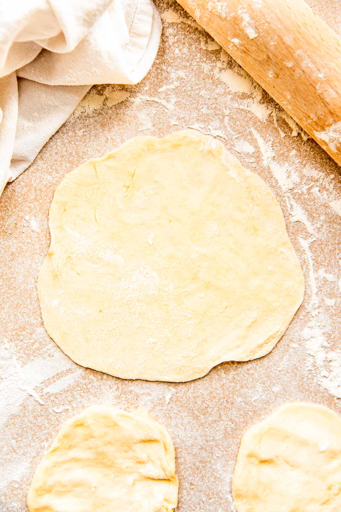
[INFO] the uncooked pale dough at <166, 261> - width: 0.185 m.
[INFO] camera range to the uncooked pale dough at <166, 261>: 0.332 m.
